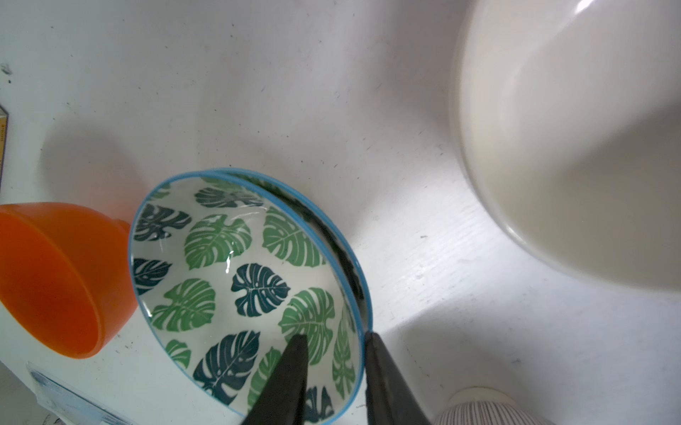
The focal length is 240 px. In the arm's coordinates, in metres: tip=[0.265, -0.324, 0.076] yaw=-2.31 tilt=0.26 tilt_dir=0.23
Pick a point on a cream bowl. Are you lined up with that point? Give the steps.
Cream bowl: pixel (571, 147)
Where the gripper would land: (358, 259)
Gap right in the image ~ 0.092 m
Gap up in the image ~ 0.068 m
Image right, in the arm's axes = (cos(yaw), sin(yaw)) = (cos(-2.31), sin(-2.31)) = (-0.674, -0.739)
Image up, in the arm's axes = (-sin(yaw), cos(yaw)) = (0.739, -0.674)
Move = gap right * image right + gap up * image up = 0.092 * (-0.674, -0.739) + 0.068 * (0.739, -0.674) = (-0.012, -0.114) m
New position = tip + move = (0.265, -0.324) + (-0.012, -0.114) = (0.253, -0.438) m
Distance to move = sqrt((-0.012)**2 + (-0.114)**2) = 0.115 m
Lined up (within 0.02 m)? 0.115 >= 0.02, so no
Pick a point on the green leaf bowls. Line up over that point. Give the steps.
Green leaf bowls: pixel (236, 280)
Where the gripper would land: (358, 259)
Gap right in the image ~ -0.076 m
Gap up in the image ~ -0.011 m
Image right, in the arm's axes = (cos(yaw), sin(yaw)) = (cos(-2.31), sin(-2.31)) = (-0.674, -0.739)
Image up, in the arm's axes = (-sin(yaw), cos(yaw)) = (0.739, -0.674)
Move = gap right * image right + gap up * image up = -0.076 * (-0.674, -0.739) + (-0.011) * (0.739, -0.674) = (0.043, 0.064) m
New position = tip + move = (0.265, -0.324) + (0.043, 0.064) = (0.308, -0.260) m
Distance to move = sqrt(0.043**2 + 0.064**2) = 0.077 m
Lined up before the move (within 0.02 m)? 0.077 >= 0.02, so no
